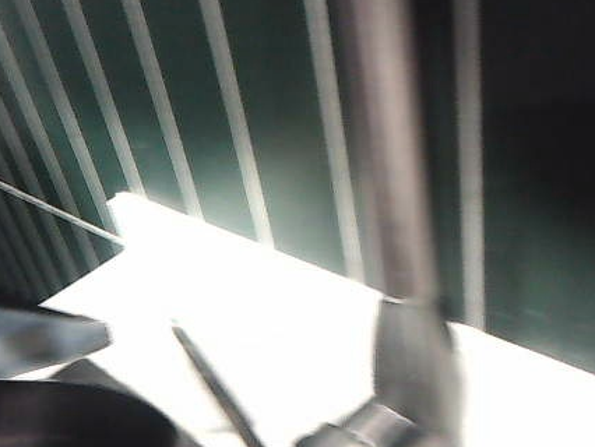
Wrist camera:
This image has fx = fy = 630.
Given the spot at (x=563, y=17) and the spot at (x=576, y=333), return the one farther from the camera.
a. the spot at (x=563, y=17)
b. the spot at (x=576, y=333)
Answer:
b. the spot at (x=576, y=333)
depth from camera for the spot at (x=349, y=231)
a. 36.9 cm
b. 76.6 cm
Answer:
a. 36.9 cm
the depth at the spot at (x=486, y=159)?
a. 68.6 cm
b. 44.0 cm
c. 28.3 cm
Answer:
c. 28.3 cm
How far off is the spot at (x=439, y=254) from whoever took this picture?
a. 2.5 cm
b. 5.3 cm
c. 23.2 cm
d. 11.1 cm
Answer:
c. 23.2 cm
